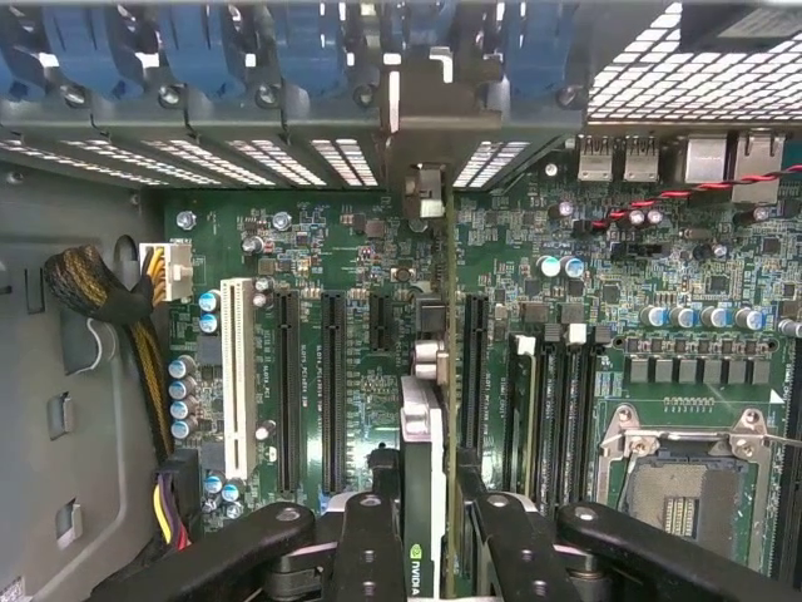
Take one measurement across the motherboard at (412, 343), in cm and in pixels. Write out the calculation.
Physical size: about 27.7 cm
Endpoints: (171, 325), (792, 373)
Size in the image = sqrt((792 - 171)^2 + (373 - 325)^2) = 623 px
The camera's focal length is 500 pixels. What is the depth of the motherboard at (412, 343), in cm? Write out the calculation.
Depth = focal length * physical size / size in the image = 500 * 27.7 / 623 = 22.2 cm
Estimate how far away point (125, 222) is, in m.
0.20
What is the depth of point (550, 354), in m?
0.21
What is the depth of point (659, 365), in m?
0.21
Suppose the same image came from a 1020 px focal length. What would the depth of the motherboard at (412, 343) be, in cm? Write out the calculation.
Depth = focal length * physical size / size in the image = 1020 * 27.7 / 623 = 45.4 cm
